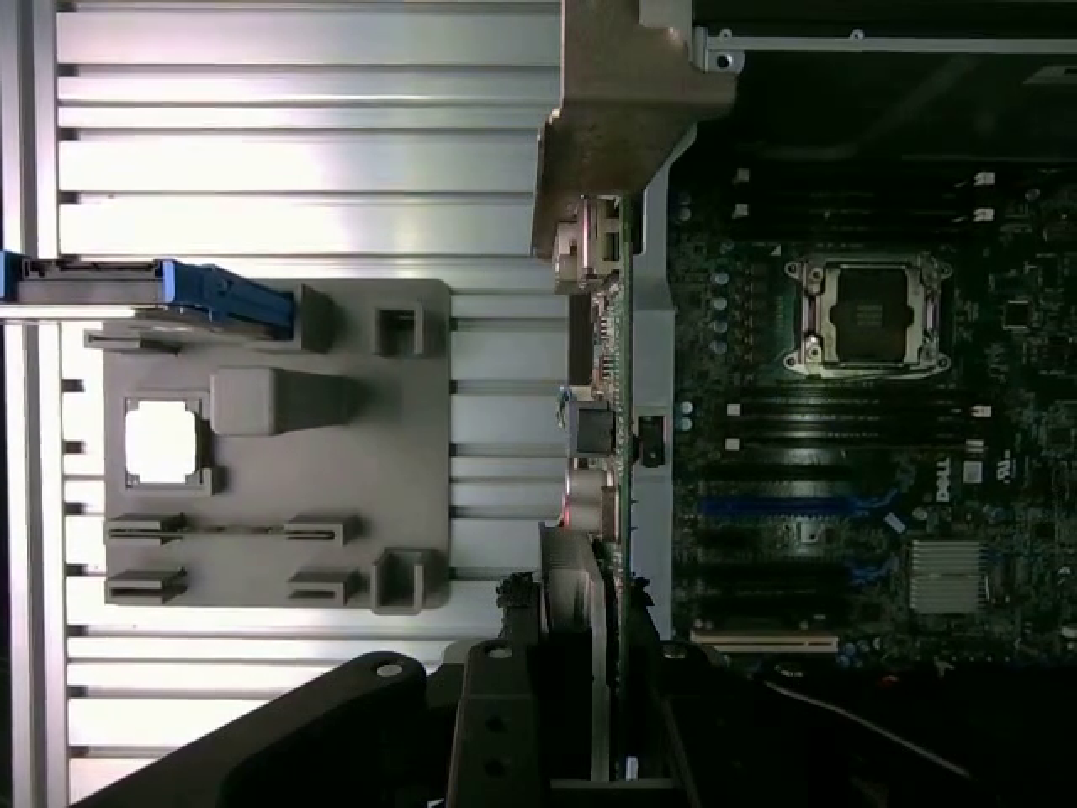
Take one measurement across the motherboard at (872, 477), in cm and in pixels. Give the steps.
Physical span ≈ 30.5 cm
Edge pixels: (872, 165), (872, 665)
Span in the image = 665 - 165 = 500 px
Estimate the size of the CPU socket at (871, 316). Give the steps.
Physical span ≈ 8.5 cm
Edge pixels: (800, 316), (939, 316)
Span in the image = 939 - 800 = 139 px
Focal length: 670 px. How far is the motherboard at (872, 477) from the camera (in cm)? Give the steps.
Distance from the camera = focal length · physical span / span in the image = 670 · 30.5 / 500 = 40.9 cm
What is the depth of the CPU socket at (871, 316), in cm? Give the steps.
Distance from the camera = focal length · physical span / span in the image = 670 · 8.5 / 139 = 41.0 cm
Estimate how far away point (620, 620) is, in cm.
11.9
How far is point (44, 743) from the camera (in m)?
0.432
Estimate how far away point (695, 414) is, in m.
0.400
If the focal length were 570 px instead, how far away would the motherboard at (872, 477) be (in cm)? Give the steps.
Distance from the camera = focal length · physical span / span in the image = 570 · 30.5 / 500 = 34.8 cm
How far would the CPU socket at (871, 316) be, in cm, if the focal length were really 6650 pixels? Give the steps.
Distance from the camera = focal length · physical span / span in the image = 6650 · 8.5 / 139 = 406.7 cm
